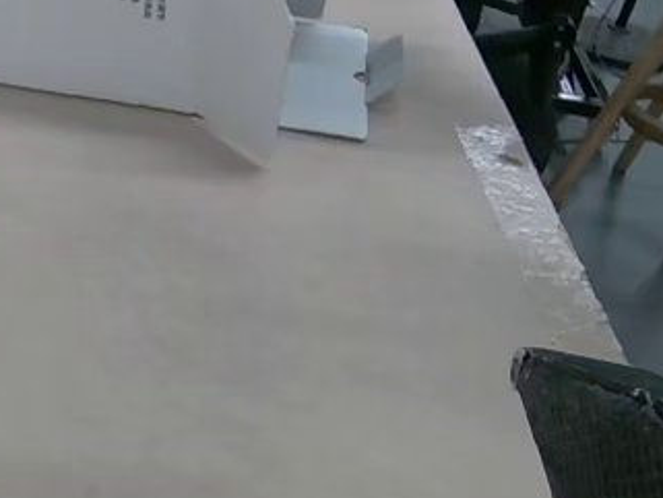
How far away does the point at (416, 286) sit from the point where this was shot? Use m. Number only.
0.32

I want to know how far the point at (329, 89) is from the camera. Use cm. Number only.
45

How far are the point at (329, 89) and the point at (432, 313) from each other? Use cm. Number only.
18

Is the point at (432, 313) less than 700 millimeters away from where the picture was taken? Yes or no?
yes

